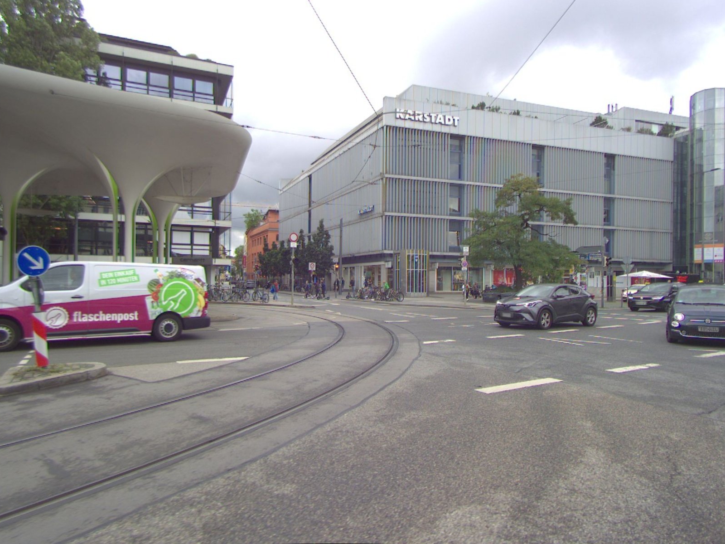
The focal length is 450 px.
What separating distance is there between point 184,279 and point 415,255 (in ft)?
114

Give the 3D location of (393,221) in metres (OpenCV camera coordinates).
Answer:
(3.36, -5.37, 49.14)

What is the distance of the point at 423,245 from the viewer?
50833 mm

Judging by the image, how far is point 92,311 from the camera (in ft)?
31.6

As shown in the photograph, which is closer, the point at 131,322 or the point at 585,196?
the point at 131,322

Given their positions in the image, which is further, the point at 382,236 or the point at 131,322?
the point at 382,236

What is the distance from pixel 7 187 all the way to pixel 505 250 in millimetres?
29875

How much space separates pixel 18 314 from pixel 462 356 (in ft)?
29.7

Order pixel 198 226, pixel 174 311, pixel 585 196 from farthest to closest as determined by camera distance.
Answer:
pixel 585 196, pixel 198 226, pixel 174 311

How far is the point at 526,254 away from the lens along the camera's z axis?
107 feet

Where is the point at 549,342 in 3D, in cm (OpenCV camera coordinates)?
(440, 161, 1080)

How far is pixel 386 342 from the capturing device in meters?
10.6

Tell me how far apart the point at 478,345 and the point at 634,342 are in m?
3.98

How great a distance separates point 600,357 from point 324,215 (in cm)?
5710

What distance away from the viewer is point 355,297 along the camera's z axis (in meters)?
36.2

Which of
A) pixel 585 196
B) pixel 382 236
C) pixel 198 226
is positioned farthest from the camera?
pixel 585 196

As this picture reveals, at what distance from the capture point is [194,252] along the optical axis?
42.6 meters

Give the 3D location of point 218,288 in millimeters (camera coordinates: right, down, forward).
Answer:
(-3757, 403, 11429)

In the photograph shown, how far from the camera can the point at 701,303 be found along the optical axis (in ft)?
38.0

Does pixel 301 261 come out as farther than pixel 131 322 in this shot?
Yes

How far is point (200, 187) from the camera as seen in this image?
23.5 meters

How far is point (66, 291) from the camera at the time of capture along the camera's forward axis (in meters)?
9.36

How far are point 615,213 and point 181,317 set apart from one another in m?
62.6
